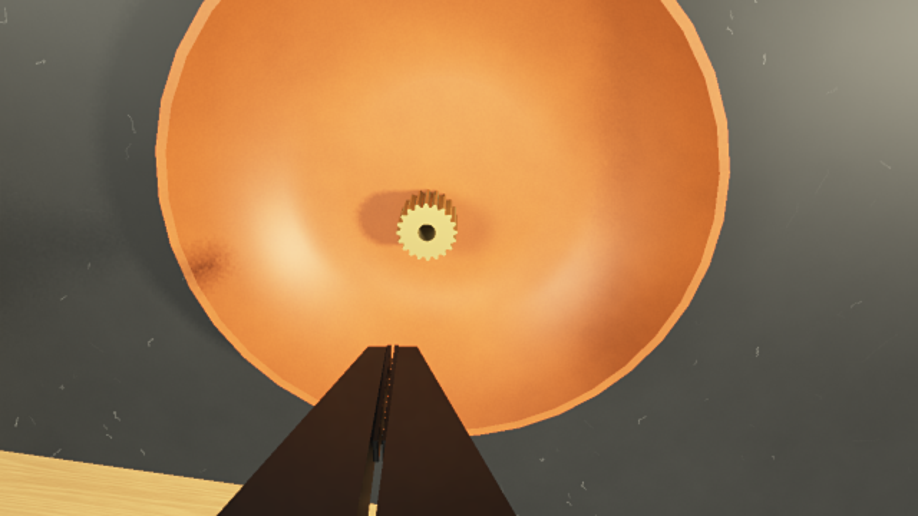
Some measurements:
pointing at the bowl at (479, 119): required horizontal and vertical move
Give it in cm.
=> That's 2.6 centimetres to the right and 4.0 centimetres up.
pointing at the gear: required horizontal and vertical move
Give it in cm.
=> That's 0.7 centimetres to the right and 0.0 centimetres up.
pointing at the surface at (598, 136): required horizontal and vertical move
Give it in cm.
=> That's 6.7 centimetres to the right and 3.4 centimetres up.
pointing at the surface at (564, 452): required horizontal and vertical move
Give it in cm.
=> That's 6.7 centimetres to the right and 11.1 centimetres down.
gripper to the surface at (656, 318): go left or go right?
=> I'm going with right.
